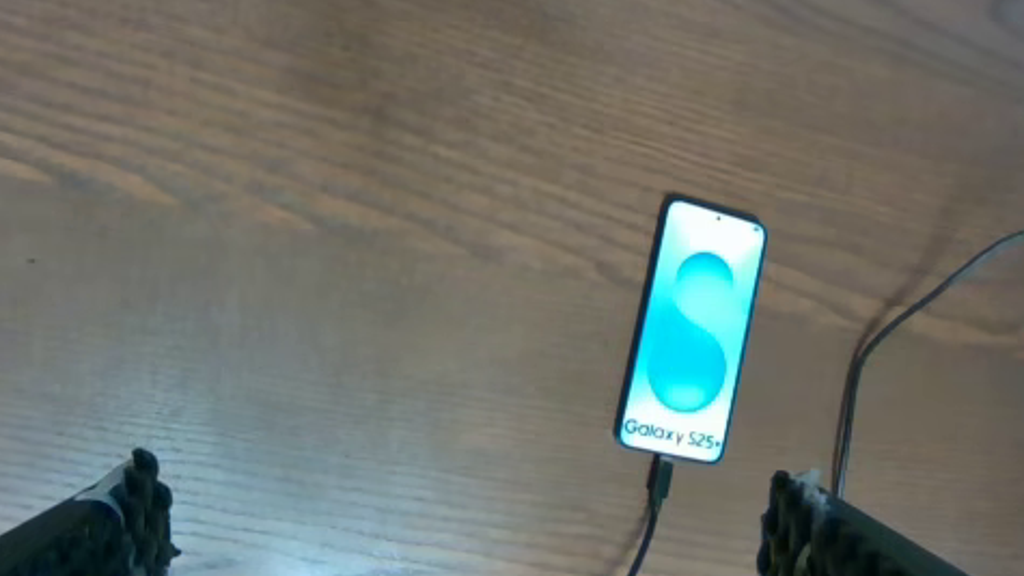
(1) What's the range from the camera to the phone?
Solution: about 43.8 cm
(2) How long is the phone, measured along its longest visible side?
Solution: about 15.9 cm
